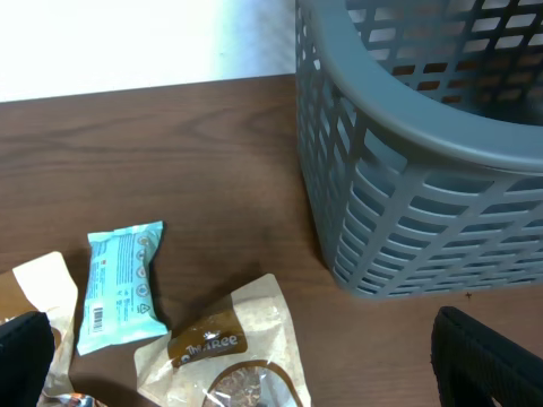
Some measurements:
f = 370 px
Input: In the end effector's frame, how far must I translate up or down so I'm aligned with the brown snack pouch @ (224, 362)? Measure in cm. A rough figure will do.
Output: The gripper should go 18 cm down.
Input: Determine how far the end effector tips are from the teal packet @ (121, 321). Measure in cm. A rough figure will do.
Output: Around 28 cm, I'd say.
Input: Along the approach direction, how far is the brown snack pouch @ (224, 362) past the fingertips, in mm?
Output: I'd say 145 mm.
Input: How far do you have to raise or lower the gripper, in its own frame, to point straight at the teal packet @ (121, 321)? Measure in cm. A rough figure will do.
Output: Move 18 cm down.
